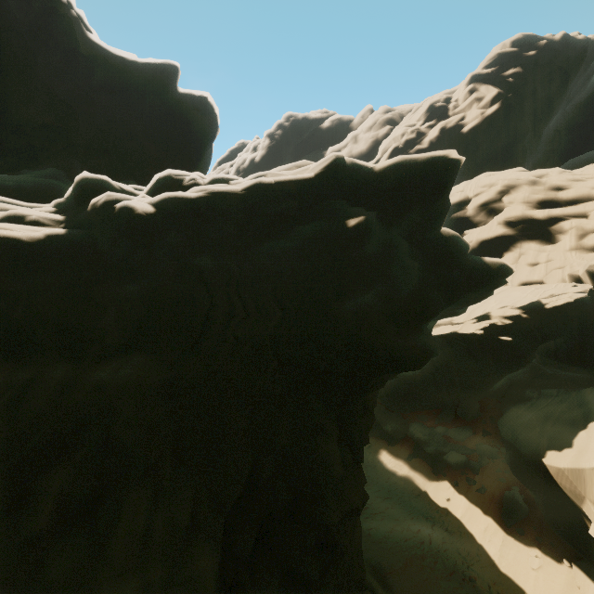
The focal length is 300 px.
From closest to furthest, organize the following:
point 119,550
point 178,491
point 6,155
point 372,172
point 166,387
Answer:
point 119,550 → point 178,491 → point 166,387 → point 372,172 → point 6,155

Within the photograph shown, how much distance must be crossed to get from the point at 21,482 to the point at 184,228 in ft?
22.1

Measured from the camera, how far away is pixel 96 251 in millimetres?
8578

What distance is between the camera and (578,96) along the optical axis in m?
50.6

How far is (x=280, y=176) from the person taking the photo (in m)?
9.57

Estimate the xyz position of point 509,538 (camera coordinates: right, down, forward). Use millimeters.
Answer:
(11202, 12771, 15688)

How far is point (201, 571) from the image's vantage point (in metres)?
6.35

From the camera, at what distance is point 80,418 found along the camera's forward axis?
23.2ft

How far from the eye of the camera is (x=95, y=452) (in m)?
6.82

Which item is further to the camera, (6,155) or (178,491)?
(6,155)

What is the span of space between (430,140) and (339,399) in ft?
171

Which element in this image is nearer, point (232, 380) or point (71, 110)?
point (232, 380)

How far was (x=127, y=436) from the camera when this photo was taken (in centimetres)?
723

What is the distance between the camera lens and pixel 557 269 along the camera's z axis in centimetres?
2225

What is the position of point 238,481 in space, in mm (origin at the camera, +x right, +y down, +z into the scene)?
(-1534, 4870, 7852)

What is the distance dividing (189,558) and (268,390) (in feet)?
13.4

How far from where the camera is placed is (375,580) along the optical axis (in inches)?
464

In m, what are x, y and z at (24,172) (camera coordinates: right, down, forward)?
(-21.14, -9.69, 23.05)

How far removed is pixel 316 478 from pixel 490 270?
8.78m

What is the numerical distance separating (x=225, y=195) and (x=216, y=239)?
137cm

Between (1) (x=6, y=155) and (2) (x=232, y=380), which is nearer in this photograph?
(2) (x=232, y=380)

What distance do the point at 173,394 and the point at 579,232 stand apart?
29.8m

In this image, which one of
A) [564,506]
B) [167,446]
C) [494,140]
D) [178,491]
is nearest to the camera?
[178,491]
